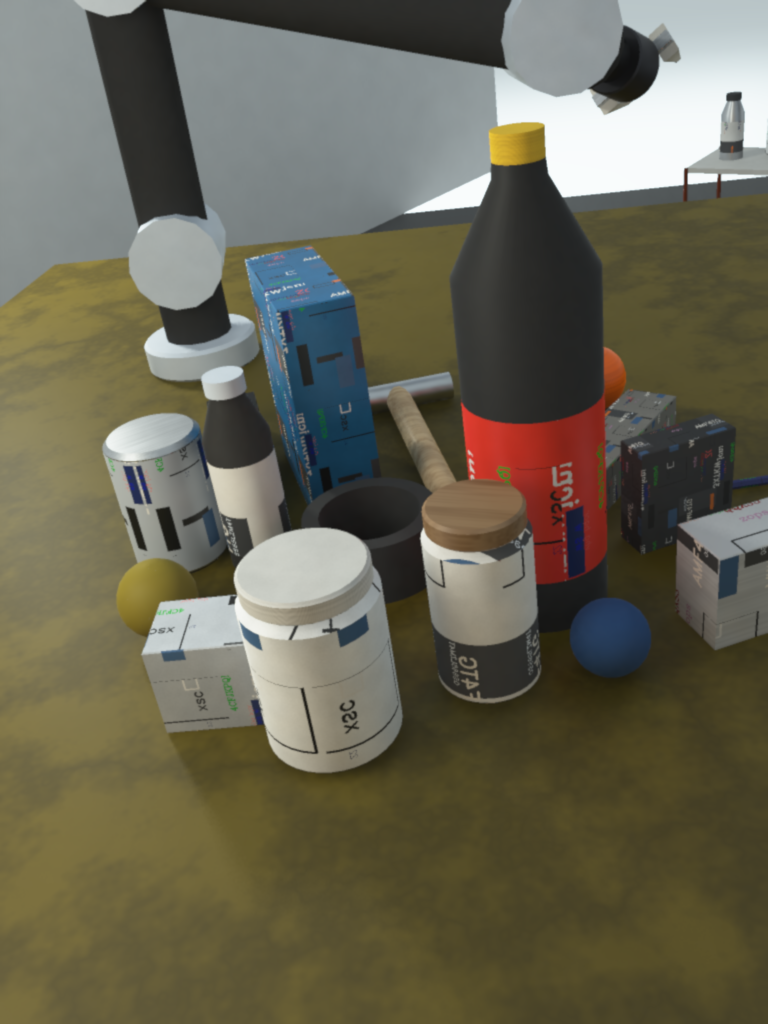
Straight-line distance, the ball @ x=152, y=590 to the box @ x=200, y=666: 0.102 metres.
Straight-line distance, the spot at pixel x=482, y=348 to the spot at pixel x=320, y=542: 0.144 metres.
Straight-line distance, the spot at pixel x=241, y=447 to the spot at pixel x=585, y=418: 0.253 metres.
